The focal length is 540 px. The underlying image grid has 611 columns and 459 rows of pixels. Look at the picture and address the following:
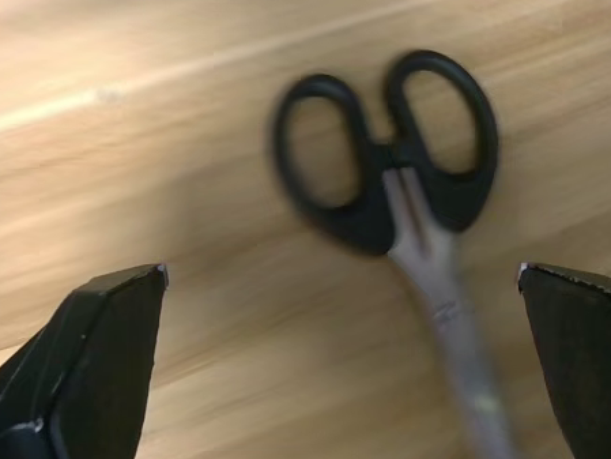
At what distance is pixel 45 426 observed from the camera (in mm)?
60

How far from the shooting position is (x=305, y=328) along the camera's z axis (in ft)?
0.50

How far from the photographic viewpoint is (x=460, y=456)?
14.9cm

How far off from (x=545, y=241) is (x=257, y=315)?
0.09 metres

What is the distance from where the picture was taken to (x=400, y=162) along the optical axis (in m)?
0.15

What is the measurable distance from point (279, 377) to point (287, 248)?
0.04 meters

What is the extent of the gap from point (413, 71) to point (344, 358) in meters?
0.09

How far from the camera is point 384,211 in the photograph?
0.490ft

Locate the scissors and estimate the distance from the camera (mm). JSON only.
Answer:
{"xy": [403, 179], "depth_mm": 151}

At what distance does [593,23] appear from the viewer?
17.8 centimetres

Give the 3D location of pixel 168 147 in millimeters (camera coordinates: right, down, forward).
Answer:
(-40, -23, 155)

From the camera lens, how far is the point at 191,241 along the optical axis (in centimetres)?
15.2

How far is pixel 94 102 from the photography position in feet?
0.51

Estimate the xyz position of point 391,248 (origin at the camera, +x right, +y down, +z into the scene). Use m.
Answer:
(0.024, 0.005, 0.149)

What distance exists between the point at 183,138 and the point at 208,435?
83 mm
